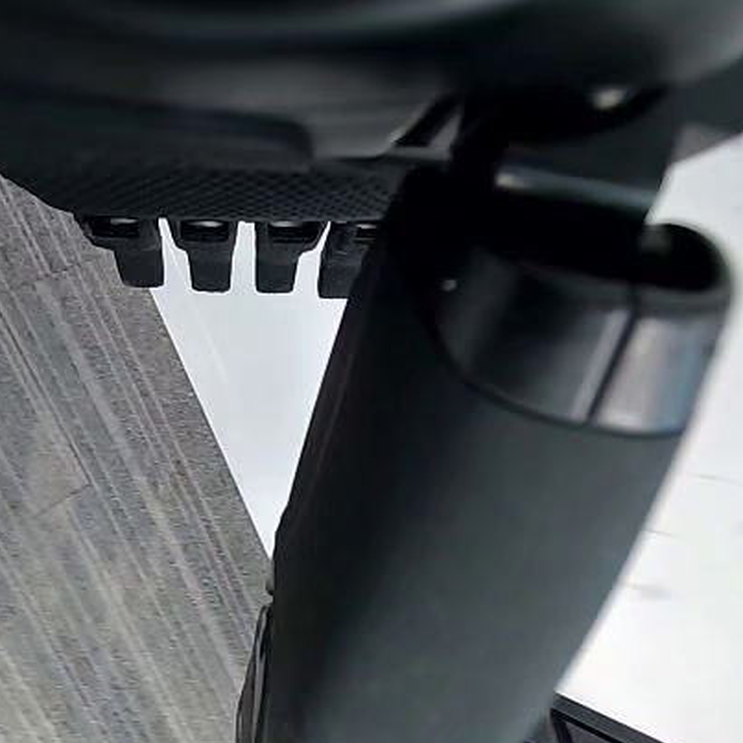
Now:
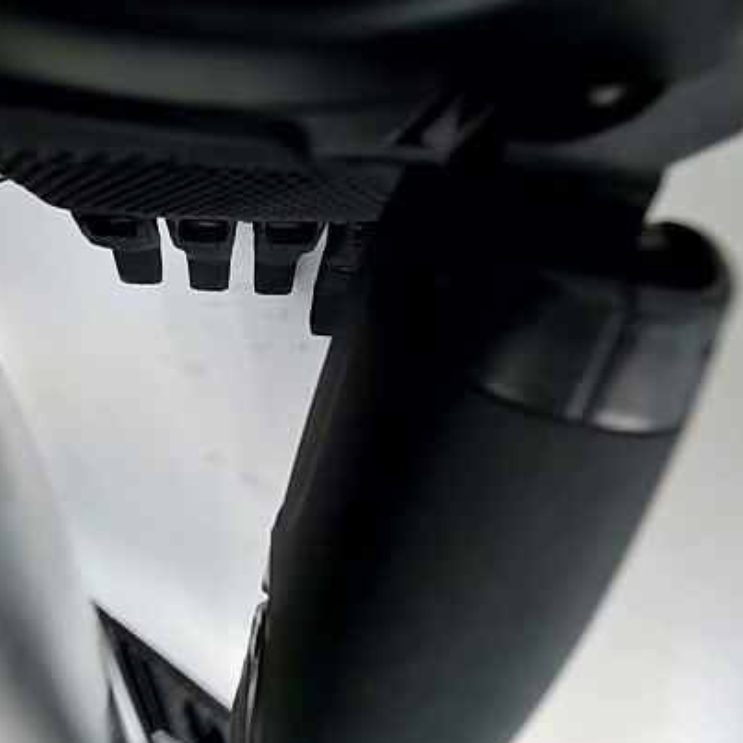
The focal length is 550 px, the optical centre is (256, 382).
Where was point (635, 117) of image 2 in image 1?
on the gripper
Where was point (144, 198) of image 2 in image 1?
on the gripper
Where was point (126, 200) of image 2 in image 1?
on the gripper
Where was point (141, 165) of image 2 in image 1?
on the gripper
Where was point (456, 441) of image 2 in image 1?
on the gripper
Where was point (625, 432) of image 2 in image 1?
on the gripper
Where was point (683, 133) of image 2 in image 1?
on the gripper
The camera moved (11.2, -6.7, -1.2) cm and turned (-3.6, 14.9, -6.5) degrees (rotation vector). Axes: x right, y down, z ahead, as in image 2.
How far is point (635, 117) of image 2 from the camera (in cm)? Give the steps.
Same point in image 1: it moves with the camera, so can't triangulate
Depth by eye ≈ 4.5 cm
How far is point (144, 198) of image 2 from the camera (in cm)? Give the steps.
Same point in image 1: it moves with the camera, so can't triangulate
Depth by eye ≈ 7.4 cm
